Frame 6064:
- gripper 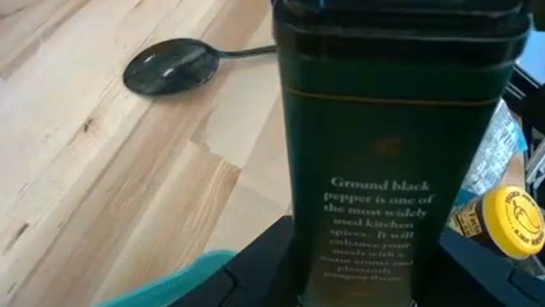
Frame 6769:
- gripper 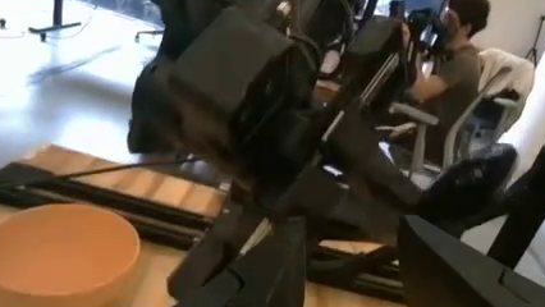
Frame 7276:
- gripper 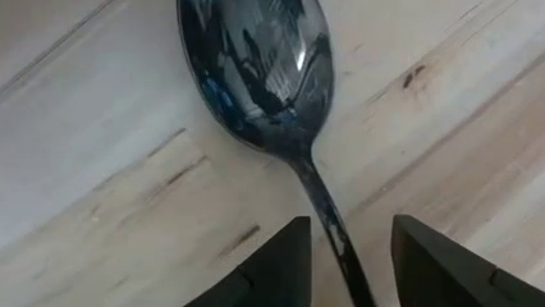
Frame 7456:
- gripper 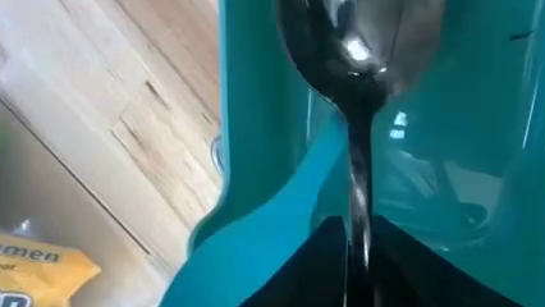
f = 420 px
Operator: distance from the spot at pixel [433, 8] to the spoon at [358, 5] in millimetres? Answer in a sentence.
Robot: The segment joining the spot at pixel [433, 8] and the spoon at [358, 5] has a length of 19 millimetres.
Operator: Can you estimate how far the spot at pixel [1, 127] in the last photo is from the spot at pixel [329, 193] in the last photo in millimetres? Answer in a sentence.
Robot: The spot at pixel [329, 193] in the last photo and the spot at pixel [1, 127] in the last photo are 219 millimetres apart.
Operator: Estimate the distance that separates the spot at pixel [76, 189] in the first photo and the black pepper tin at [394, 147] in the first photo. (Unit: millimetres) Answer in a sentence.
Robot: The direct distance between the spot at pixel [76, 189] in the first photo and the black pepper tin at [394, 147] in the first photo works out to 241 millimetres.
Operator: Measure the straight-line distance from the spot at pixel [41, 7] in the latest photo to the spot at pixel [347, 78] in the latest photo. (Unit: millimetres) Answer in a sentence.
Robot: As the crow flies, the spot at pixel [41, 7] in the latest photo to the spot at pixel [347, 78] in the latest photo is 183 millimetres.
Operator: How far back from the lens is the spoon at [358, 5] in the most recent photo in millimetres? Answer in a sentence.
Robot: Relative to the camera, the spoon at [358, 5] in the most recent photo sits at a depth of 93 millimetres.
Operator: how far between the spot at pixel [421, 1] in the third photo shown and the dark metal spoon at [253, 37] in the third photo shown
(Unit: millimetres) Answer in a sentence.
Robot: The distance from the spot at pixel [421, 1] in the third photo shown to the dark metal spoon at [253, 37] in the third photo shown is 63 millimetres.
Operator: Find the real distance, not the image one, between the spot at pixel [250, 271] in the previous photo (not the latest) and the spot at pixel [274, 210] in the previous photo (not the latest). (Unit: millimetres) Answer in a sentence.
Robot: The spot at pixel [250, 271] in the previous photo (not the latest) and the spot at pixel [274, 210] in the previous photo (not the latest) are 55 millimetres apart.
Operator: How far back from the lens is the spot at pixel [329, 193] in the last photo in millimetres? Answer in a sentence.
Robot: The spot at pixel [329, 193] in the last photo lies at roughly 112 millimetres from the camera.
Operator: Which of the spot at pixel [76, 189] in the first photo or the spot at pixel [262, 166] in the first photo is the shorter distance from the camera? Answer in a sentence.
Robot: In the depth comparison of the spot at pixel [76, 189] in the first photo and the spot at pixel [262, 166] in the first photo, the closer one is the spot at pixel [76, 189] in the first photo.
